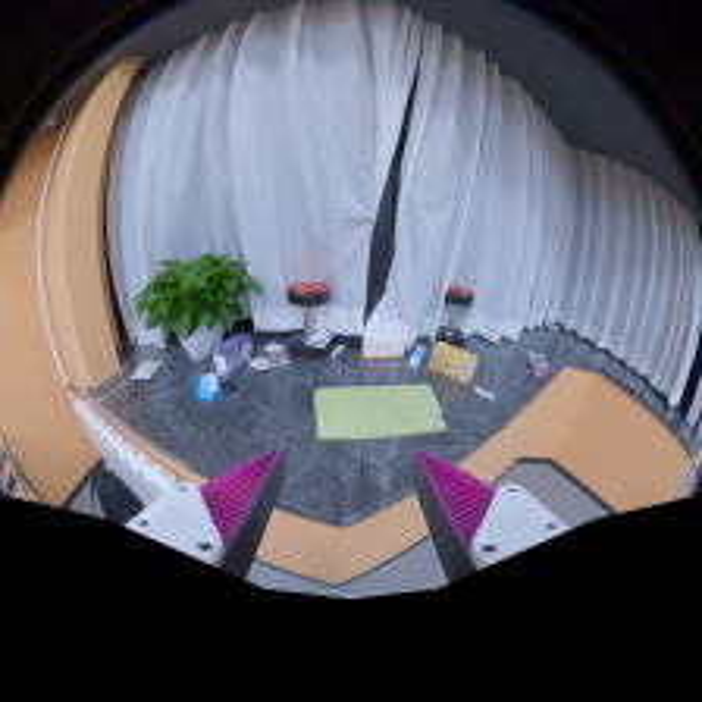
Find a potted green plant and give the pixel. <199, 299>
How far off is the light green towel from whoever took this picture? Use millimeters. 773 millimetres
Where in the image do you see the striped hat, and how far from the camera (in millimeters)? not in the image
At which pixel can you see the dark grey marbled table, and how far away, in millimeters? <299, 465>, 604 millimetres
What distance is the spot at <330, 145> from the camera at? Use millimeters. 682 millimetres
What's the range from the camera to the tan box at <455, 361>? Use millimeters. 958 millimetres
